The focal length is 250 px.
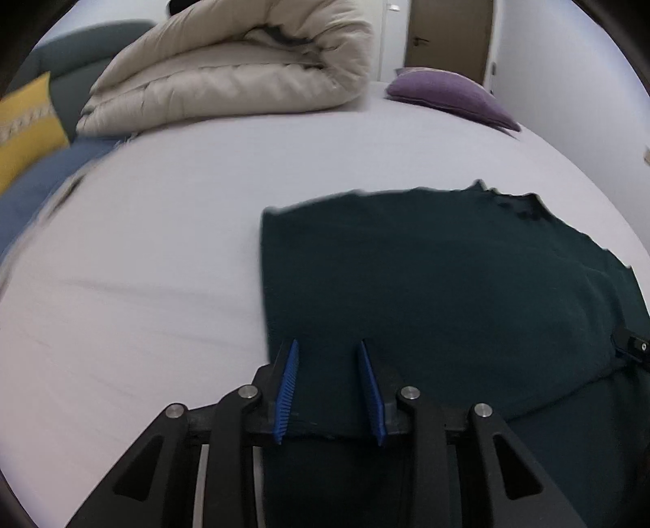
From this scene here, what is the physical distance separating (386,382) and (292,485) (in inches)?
2.57

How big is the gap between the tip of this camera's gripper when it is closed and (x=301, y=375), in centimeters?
2.2

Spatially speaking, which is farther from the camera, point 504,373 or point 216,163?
point 216,163

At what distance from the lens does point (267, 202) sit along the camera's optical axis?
209mm

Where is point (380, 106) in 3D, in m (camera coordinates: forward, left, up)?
(0.480, -0.131, 0.413)

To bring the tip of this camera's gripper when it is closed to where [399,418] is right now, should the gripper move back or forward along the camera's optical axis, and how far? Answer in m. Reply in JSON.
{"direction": "back", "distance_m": 0.061}

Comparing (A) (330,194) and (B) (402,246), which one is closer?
(B) (402,246)

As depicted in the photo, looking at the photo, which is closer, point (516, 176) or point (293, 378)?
point (293, 378)

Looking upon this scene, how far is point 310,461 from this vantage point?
91mm

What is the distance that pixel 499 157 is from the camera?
0.347 m

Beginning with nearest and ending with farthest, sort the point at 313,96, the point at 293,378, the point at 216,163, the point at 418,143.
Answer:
the point at 293,378 < the point at 216,163 < the point at 418,143 < the point at 313,96

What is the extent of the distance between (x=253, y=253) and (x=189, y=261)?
0.051 meters

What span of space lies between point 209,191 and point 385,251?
0.184 meters

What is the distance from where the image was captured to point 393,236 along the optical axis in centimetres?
16.9

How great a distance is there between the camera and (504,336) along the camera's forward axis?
12.4 cm

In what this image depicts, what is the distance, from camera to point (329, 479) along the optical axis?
0.284ft

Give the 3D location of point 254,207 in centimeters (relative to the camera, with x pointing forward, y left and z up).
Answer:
(20.5, 6.2, 6.3)

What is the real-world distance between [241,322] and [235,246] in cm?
6.5

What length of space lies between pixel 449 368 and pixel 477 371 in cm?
1.9

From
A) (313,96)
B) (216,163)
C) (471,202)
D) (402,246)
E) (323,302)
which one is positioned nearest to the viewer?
(323,302)

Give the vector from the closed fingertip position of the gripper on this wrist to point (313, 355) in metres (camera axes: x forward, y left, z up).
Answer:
(-0.009, 0.006, -0.003)

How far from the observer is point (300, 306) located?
0.449ft

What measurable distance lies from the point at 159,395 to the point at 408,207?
0.220m

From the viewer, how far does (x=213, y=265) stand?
6.43 inches

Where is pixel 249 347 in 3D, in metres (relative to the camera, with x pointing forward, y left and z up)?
(0.127, 0.042, -0.036)

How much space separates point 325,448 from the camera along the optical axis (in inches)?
3.77

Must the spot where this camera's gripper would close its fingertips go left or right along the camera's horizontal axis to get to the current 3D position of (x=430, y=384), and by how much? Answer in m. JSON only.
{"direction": "right", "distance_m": 0.053}
